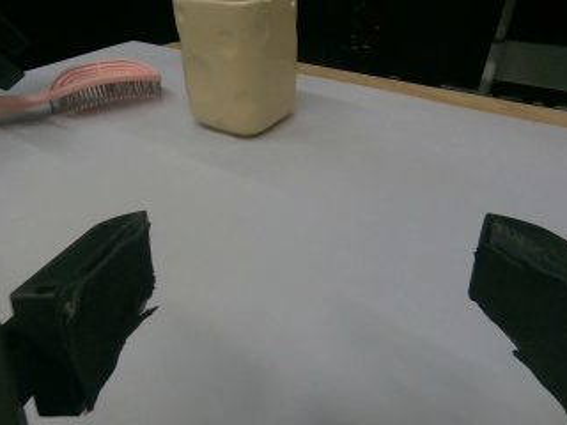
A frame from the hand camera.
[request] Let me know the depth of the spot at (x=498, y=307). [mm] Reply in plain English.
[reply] It's about 83mm away.
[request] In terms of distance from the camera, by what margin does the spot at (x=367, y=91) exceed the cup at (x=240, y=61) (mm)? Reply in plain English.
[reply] 136mm farther.
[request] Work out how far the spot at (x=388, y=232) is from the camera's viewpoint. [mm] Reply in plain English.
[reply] Maybe 241mm.
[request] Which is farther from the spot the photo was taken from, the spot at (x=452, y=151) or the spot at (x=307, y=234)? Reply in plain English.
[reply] The spot at (x=452, y=151) lies farther out.
